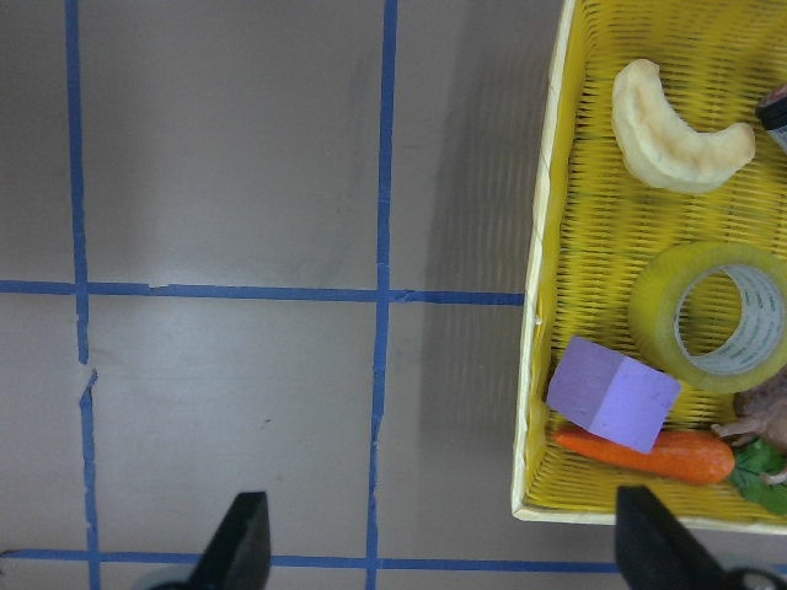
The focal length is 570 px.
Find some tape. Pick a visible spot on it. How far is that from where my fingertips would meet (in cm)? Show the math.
Where the fingertips would meet: at (438, 502), depth ≈ 16.0 cm
Tape: at (753, 355), depth ≈ 44.1 cm
Forward = object depth - fingertip depth = 44.1 - 16.0 = 28.1 cm
Right of the fingertips ≈ 26.6 cm
Down from the fingertips ≈ -1.2 cm
Straight-line distance = sqrt(forward^2 + right^2 + down^2) = sqrt(28.1^2 + 26.6^2 + (-1.2)^2) = 38.7 cm
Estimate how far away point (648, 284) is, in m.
0.449
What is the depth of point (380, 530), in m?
0.512
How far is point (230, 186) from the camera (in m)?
0.461
